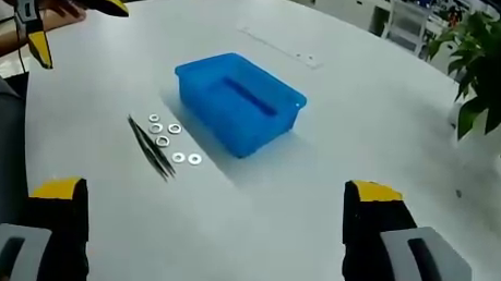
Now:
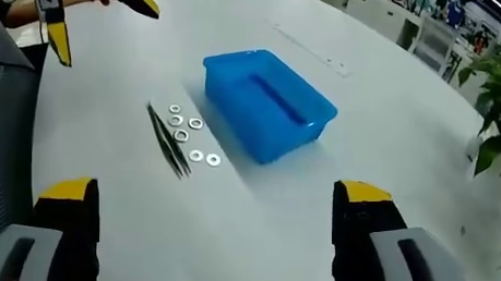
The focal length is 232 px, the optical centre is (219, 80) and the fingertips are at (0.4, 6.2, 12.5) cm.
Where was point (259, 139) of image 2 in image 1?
[235, 136]
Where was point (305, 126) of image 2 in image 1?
[278, 119]
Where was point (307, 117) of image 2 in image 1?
[279, 109]
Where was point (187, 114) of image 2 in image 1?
[165, 122]
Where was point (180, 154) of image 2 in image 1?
[163, 158]
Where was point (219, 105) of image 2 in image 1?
[195, 109]
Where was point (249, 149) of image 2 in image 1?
[227, 146]
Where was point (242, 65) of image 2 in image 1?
[213, 70]
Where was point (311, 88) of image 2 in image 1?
[280, 83]
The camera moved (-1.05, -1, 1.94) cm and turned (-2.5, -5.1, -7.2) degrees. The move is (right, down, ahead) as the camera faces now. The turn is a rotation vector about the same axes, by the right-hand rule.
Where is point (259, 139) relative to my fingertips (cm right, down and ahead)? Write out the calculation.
Match in image 1: (235, 136)
Lens distortion: too large to triangulate
Estimated depth ≈ 24.4 cm
Right of the camera ≈ 4.3 cm
Down from the camera ≈ 6.5 cm
Offset = (right, down, depth) - fingertips = (4.3, 6.5, 24.4) - (0.4, 6.2, 12.5) = (3.9, 0.3, 11.9) cm
Is that point where the fingertips would close? no
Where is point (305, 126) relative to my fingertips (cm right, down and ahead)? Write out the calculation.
Match in image 1: (278, 119)
Lens distortion: too large to triangulate
Estimated depth ≈ 23.8 cm
Right of the camera ≈ 9.4 cm
Down from the camera ≈ 5.1 cm
Offset = (right, down, depth) - fingertips = (9.4, 5.1, 23.8) - (0.4, 6.2, 12.5) = (9.0, -1.1, 11.3) cm
Is that point where the fingertips would close? no
